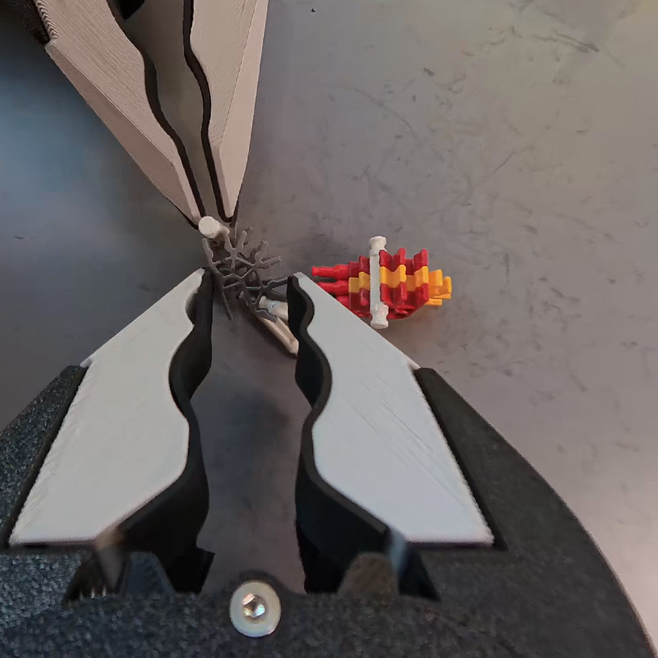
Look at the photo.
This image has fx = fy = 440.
The distance between the camera and the rod at (211, 225) comes out to 143 mm.
Between the rod at (211, 225) and the surface at (61, 559), the distance is 110 mm.
Between the surface at (104, 398) and the surface at (582, 298), the object deeper in the scene is the surface at (582, 298).
The actual distance between the surface at (454, 492) and the surface at (104, 398) is close to 64 mm.
Between the surface at (242, 484) and the surface at (454, 492), the object deeper in the scene is the surface at (242, 484).
